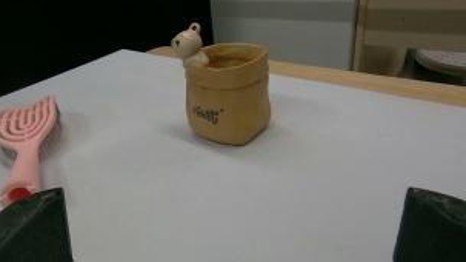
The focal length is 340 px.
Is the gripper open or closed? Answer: The gripper is open.
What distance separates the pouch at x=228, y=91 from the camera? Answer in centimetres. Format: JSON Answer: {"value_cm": 28.9}
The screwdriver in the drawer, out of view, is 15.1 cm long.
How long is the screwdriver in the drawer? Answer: 15.1 cm
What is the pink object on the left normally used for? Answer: It is normally used for brushing hair.
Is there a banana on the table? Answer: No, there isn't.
